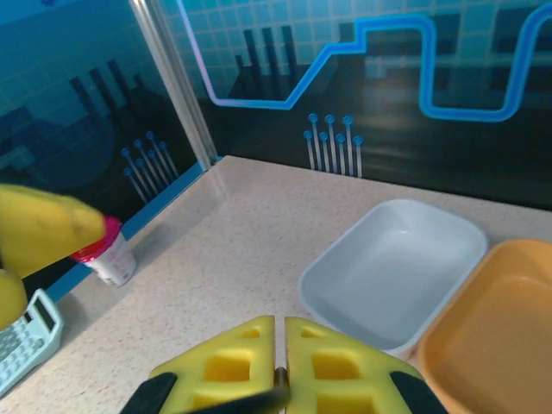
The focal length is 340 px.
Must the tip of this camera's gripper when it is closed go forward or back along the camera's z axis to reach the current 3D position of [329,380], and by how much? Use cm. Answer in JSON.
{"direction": "back", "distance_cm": 3.2}

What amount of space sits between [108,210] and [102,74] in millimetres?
279

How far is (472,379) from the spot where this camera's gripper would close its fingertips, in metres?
0.381

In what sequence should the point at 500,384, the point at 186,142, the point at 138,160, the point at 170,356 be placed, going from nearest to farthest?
the point at 500,384 < the point at 170,356 < the point at 138,160 < the point at 186,142

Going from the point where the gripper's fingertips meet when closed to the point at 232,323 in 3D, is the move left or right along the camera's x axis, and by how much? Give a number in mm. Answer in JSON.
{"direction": "left", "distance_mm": 67}

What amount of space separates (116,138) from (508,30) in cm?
70.0

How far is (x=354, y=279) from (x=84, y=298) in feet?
1.552

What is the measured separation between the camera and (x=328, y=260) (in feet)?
1.566

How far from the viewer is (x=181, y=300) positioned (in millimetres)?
550

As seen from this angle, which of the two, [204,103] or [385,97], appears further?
[204,103]

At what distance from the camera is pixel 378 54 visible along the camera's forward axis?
0.527m

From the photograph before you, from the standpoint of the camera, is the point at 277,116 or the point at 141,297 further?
the point at 277,116

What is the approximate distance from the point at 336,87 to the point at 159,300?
0.479 metres

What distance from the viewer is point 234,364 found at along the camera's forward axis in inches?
2.84

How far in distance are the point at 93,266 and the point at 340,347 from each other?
577 millimetres

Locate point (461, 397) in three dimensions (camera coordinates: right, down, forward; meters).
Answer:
(0.198, 0.201, 0.359)

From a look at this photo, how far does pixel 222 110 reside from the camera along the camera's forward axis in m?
0.798

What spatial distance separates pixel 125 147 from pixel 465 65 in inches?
25.82

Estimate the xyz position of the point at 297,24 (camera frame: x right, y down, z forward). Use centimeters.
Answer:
(3.4, -31.5, 56.8)

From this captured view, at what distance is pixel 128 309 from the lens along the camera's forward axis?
0.560 meters

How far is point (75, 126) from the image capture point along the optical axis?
0.640 metres

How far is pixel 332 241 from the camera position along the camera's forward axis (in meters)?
0.577

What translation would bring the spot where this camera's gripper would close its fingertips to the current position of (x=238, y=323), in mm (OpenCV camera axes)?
(-58, 131, 401)

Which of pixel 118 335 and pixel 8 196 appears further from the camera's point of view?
pixel 118 335

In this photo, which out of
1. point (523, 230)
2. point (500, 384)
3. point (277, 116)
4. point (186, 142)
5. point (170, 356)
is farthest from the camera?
point (186, 142)

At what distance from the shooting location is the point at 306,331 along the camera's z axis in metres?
0.081

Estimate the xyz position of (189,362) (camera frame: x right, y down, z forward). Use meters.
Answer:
(-0.018, 0.030, 0.067)
